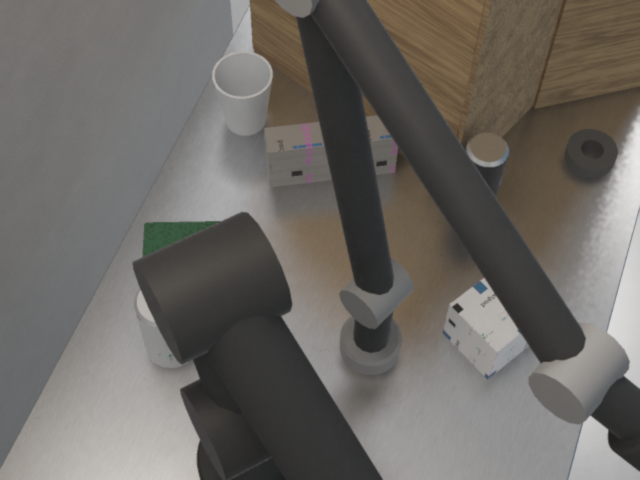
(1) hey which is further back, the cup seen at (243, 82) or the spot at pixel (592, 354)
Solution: The cup seen at (243, 82)
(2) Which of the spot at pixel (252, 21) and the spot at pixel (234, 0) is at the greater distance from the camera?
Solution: The spot at pixel (234, 0)
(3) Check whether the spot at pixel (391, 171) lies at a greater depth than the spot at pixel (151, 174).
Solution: No
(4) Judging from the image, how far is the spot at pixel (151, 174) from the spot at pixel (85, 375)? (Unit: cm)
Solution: Approximately 53 cm
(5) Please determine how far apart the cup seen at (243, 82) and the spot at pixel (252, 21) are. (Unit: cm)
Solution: Approximately 10 cm
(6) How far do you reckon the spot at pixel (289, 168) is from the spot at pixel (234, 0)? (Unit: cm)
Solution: Approximately 116 cm
